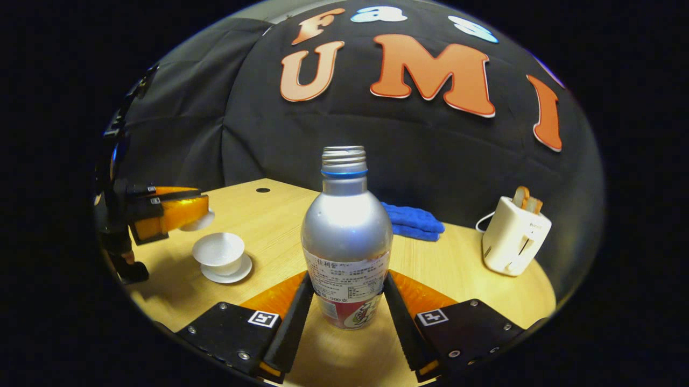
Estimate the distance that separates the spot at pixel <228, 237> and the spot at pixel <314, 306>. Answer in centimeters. 16.1 centimetres
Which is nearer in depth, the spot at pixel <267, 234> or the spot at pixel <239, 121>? The spot at pixel <267, 234>
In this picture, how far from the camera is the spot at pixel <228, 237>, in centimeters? 20.3 centimetres
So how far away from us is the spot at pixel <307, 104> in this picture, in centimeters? 45.2 centimetres
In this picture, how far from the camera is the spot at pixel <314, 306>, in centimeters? 16.4 centimetres
